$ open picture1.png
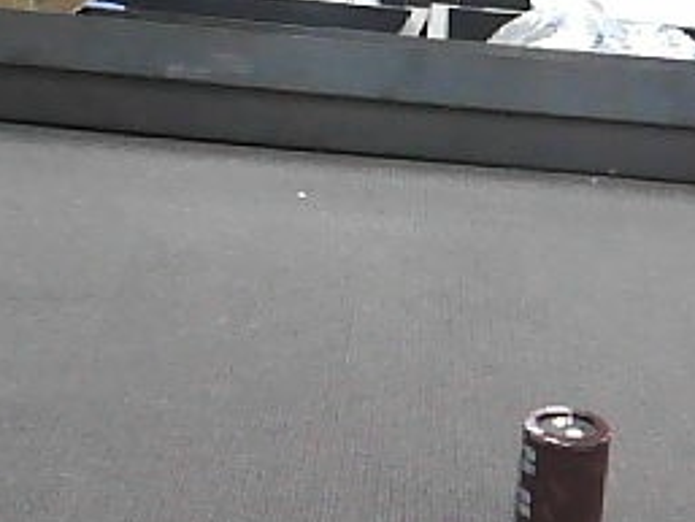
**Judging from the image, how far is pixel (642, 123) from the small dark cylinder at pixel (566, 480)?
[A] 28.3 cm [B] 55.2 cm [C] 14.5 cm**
[B]

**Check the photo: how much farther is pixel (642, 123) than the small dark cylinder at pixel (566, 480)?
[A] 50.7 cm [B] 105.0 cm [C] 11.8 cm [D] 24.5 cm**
[A]

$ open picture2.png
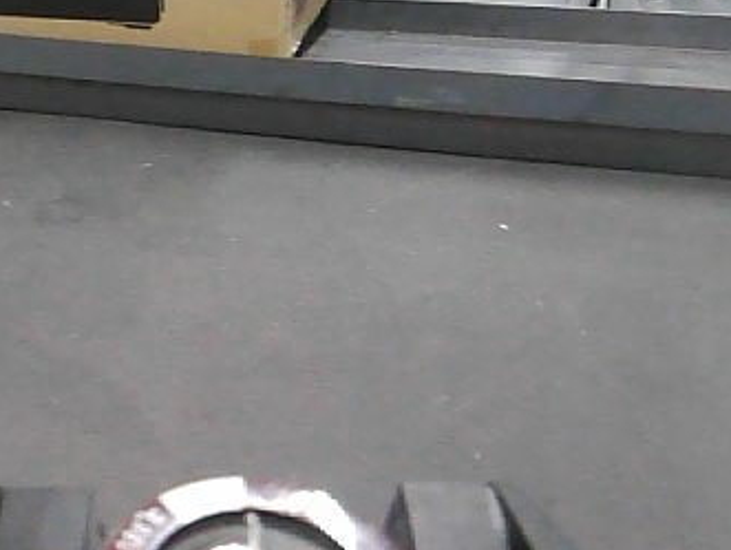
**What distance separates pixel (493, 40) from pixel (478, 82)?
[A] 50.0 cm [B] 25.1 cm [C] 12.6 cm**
[B]

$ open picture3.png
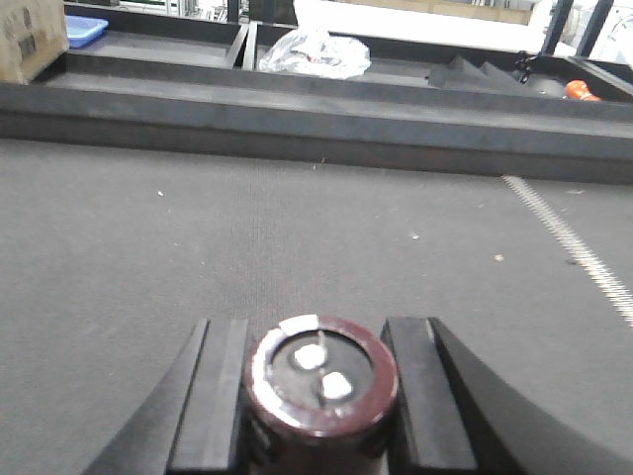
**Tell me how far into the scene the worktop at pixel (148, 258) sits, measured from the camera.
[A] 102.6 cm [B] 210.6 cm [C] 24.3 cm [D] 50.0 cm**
[D]

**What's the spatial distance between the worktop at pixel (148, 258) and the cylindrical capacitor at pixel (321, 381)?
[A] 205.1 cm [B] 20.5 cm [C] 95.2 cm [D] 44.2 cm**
[D]

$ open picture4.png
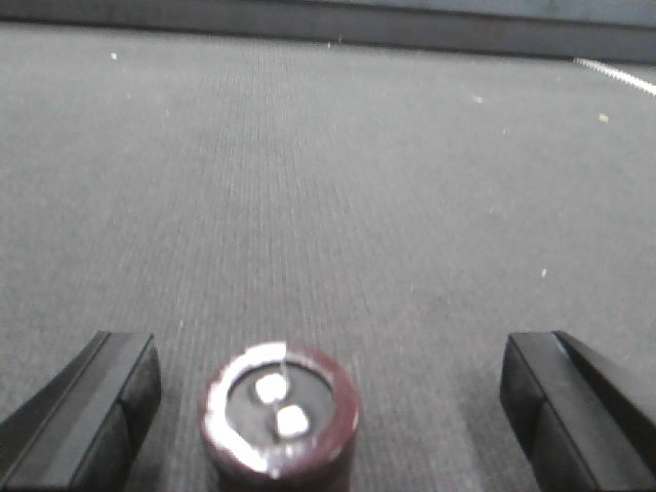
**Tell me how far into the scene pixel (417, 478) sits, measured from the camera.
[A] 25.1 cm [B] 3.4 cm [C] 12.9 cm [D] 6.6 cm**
[C]

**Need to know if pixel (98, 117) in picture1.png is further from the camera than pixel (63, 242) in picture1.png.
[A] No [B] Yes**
[B]

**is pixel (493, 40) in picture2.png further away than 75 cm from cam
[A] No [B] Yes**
[B]

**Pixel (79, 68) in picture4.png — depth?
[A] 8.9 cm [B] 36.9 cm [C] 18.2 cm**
[B]

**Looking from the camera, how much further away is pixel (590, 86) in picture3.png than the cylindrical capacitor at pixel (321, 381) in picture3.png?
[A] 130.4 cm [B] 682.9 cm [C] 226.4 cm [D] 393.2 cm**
[A]

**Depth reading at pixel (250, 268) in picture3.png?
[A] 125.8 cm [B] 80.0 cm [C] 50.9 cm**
[C]

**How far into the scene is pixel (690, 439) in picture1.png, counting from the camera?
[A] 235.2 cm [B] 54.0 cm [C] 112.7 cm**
[B]

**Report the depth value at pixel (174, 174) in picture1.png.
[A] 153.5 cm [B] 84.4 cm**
[B]

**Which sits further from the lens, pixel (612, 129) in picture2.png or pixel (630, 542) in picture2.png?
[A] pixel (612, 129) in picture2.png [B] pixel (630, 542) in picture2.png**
[A]

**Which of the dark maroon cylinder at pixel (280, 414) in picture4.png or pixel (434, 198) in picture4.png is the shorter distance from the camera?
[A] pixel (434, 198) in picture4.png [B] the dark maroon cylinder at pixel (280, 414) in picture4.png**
[B]

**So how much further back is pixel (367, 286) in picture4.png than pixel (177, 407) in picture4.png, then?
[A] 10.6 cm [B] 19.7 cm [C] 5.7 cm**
[C]

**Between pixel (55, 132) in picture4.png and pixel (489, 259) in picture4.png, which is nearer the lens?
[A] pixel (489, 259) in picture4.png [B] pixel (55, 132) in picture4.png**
[A]

